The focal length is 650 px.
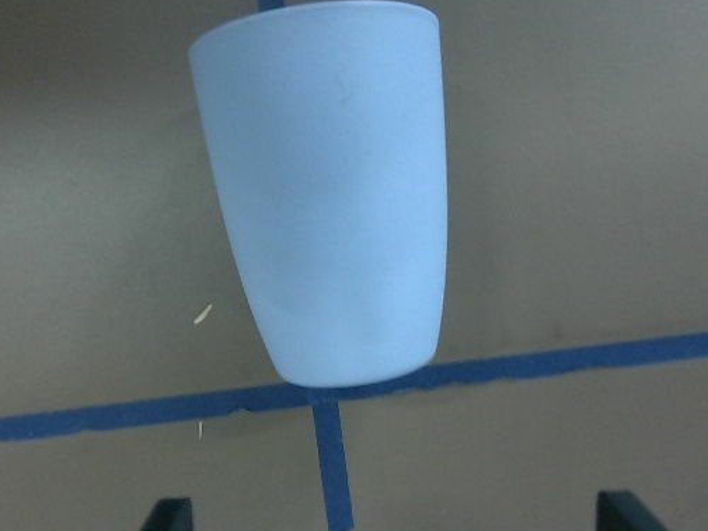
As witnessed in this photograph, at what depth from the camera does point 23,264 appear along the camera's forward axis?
0.788 feet

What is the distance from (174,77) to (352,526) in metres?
0.182

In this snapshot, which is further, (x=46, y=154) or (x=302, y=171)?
(x=46, y=154)

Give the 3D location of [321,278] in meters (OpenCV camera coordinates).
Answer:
(-0.009, 0.004, 0.183)

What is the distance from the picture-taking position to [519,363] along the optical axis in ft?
0.815

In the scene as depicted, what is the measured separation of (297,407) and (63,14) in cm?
17.1

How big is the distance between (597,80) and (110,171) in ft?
0.616

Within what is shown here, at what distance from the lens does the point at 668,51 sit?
0.253 metres

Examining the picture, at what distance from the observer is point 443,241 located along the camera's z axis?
20.4cm

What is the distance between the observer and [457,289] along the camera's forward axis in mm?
248

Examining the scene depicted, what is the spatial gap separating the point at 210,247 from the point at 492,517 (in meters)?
0.148

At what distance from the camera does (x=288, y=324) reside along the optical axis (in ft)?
0.628

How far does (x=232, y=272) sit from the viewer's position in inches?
9.60

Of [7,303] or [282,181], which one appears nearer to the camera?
[282,181]

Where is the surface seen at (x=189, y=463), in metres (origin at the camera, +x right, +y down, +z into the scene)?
(-0.062, 0.074, 0.242)

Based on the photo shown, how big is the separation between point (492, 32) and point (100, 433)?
0.212m

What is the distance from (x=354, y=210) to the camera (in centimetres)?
17.8

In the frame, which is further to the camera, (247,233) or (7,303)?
(7,303)

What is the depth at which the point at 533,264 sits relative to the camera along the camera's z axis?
0.249 m

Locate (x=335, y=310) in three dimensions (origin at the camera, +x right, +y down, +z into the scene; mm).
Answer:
(-5, 13, 185)
